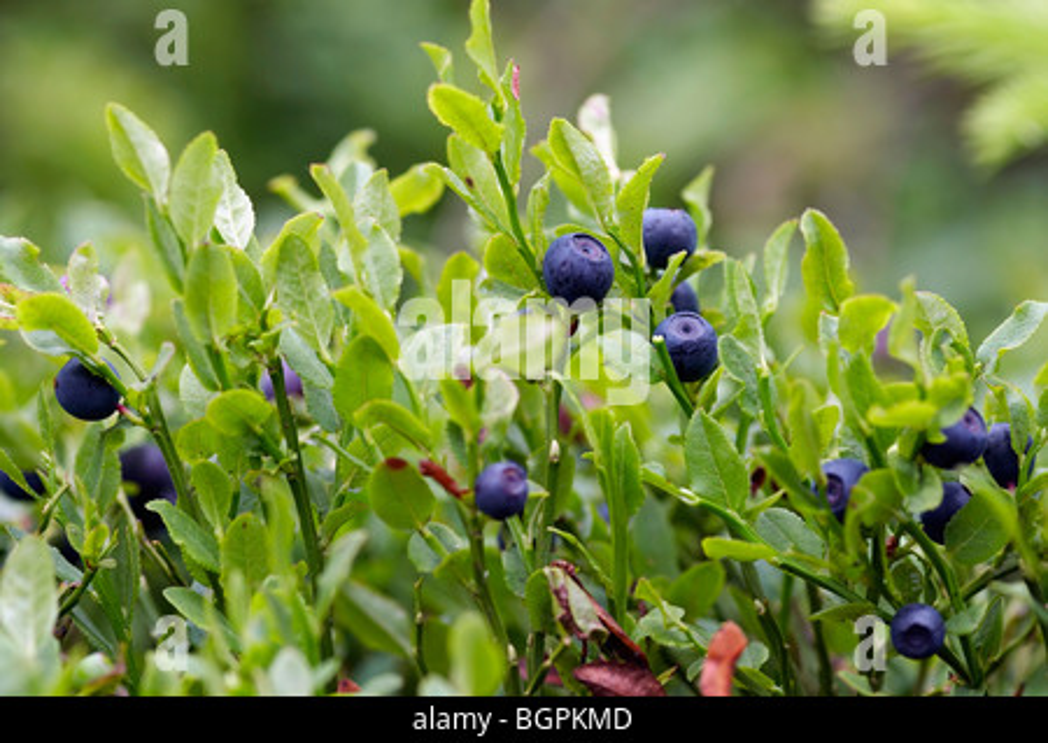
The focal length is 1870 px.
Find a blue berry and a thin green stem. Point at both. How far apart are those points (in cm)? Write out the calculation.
Blue berry: at (578, 269), depth: about 18.6 cm
Thin green stem: at (296, 473), depth: about 18.7 cm
Offset in the image plane: about 3.5 cm
Depth offset = 18.7 - 18.6 = 0.1 cm
Distance = sqrt(offset in the image plane^2 + depth offset^2) = sqrt(3.5^2 + 0.1^2) = 3.5 cm
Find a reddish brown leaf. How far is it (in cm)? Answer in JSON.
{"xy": [618, 678], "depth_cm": 18.1}
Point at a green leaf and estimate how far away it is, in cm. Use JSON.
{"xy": [823, 264], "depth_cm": 19.8}
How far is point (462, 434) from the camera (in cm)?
17.8
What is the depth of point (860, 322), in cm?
18.0
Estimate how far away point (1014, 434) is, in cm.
18.6
